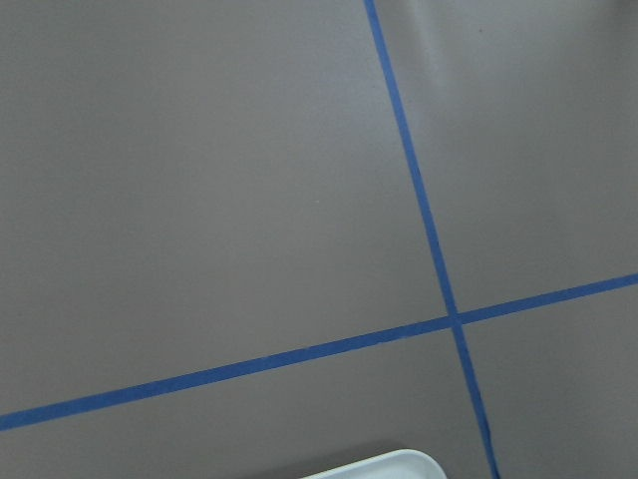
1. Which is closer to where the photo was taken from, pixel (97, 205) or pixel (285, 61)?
pixel (97, 205)
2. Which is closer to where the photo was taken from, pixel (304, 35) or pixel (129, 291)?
pixel (129, 291)
